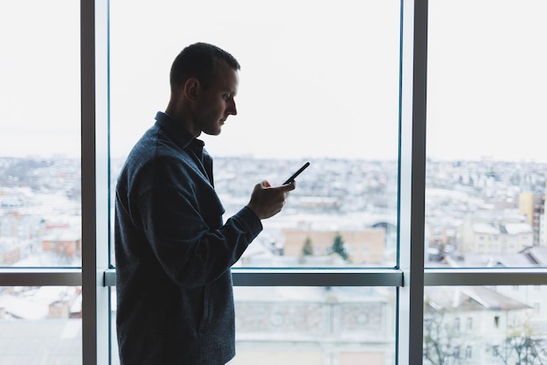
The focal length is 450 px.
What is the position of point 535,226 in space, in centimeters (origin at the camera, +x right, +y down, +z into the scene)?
(100, 17, 174)

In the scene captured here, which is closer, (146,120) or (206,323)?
(206,323)

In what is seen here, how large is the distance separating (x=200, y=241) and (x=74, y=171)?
2.81 ft

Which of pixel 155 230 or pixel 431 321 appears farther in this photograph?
pixel 431 321

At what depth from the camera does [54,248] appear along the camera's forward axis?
169cm

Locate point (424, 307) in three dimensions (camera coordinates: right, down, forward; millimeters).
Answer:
(562, 466, 1695)

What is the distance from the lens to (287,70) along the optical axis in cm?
170

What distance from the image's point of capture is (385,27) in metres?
1.70

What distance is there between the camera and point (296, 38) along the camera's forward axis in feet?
5.57

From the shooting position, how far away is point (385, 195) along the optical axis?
172cm

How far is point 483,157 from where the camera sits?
1716 millimetres

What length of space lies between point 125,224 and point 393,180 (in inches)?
39.8

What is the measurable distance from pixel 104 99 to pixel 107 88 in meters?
0.07

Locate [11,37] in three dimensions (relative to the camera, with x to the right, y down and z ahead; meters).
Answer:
(-0.98, -0.54, 1.69)

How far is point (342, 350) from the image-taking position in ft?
5.75

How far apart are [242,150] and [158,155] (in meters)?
0.64

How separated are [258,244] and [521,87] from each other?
3.80ft

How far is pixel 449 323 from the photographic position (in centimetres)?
174

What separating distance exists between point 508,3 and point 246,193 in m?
1.21

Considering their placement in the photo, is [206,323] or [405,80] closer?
[206,323]

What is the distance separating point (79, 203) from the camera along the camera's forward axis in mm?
1693
